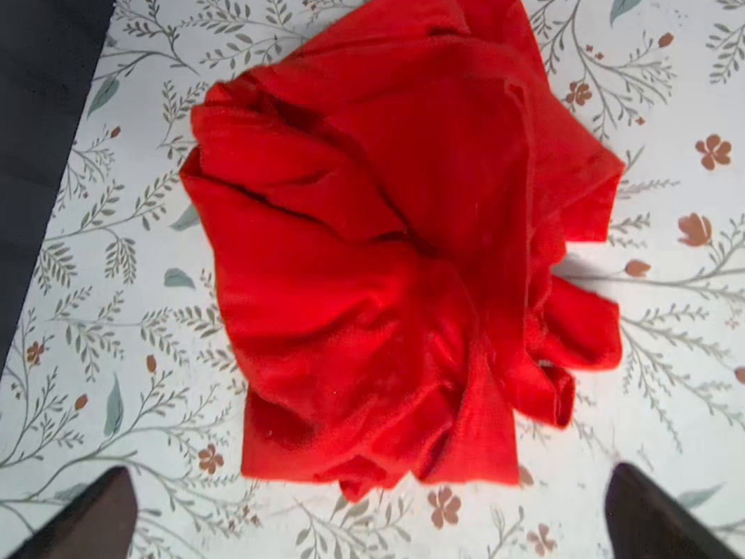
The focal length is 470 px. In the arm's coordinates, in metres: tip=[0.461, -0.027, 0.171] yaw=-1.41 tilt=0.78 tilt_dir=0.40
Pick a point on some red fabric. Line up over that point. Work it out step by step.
Red fabric: at (393, 176)
Going straight down, the gripper lands at: (418, 437)
Offset right in the image ≈ -0.007 m
Offset up in the image ≈ 0.097 m
Image right, in the arm's axes = (cos(yaw), sin(yaw)) = (cos(-1.41), sin(-1.41)) = (0.160, -0.987)
Image up, in the arm's axes = (-sin(yaw), cos(yaw)) = (0.987, 0.160)
Move = offset right × image right + offset up × image up = -0.007 × (0.160, -0.987) + 0.097 × (0.987, 0.160) = (0.095, 0.022) m
Goal = tip + move = (0.461, -0.027) + (0.095, 0.022) = (0.556, -0.005) m
Length of the move = √(0.095² + 0.022²) = 0.098 m
Already lined up (within 0.02 m)? 0.098 ≥ 0.02, so no
